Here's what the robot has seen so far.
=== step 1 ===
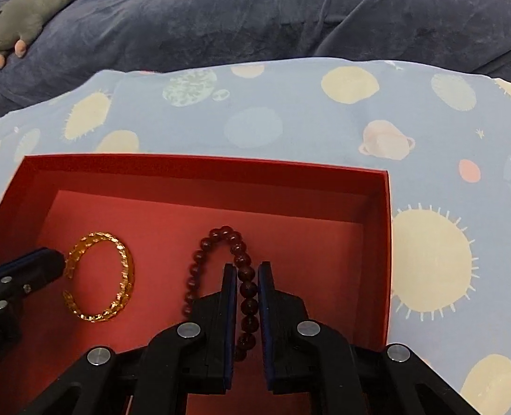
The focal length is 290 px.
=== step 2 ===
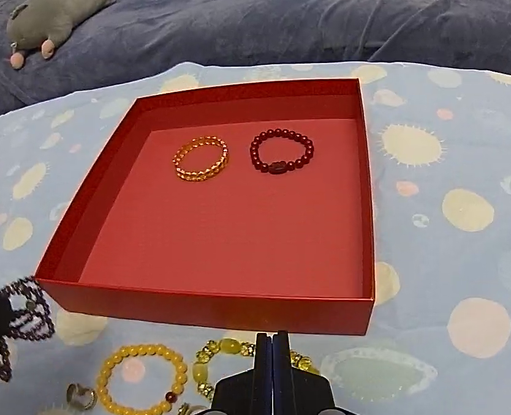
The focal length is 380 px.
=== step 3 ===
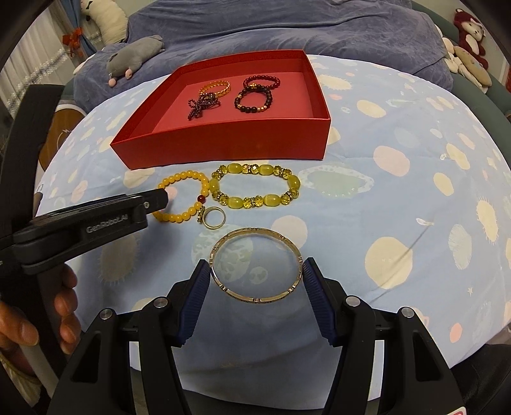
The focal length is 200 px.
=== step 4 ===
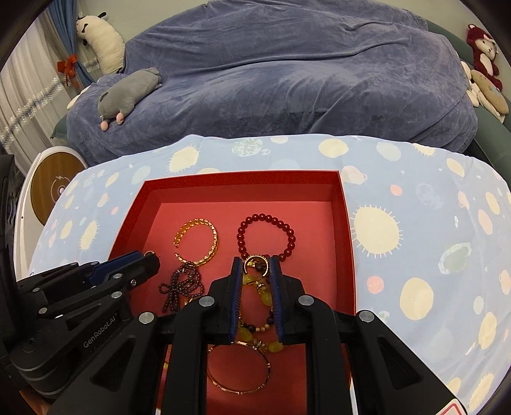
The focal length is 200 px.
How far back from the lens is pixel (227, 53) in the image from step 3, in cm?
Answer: 65.4
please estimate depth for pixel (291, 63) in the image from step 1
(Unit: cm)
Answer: 23.6
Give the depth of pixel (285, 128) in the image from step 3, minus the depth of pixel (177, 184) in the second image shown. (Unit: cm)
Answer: -20.8
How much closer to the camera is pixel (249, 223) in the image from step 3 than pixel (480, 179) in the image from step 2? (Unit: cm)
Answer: 13.8
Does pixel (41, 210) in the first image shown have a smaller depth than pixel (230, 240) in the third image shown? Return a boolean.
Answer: False
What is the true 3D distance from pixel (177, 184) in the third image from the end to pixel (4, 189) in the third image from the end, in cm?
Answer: 27.9
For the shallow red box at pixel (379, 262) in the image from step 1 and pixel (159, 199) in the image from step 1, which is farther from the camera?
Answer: pixel (159, 199) in the image from step 1
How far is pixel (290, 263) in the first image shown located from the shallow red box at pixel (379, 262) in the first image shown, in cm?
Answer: 5.4
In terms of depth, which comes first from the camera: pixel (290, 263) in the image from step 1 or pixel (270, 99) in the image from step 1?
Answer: pixel (290, 263) in the image from step 1
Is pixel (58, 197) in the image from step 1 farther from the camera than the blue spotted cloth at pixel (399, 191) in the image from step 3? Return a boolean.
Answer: True
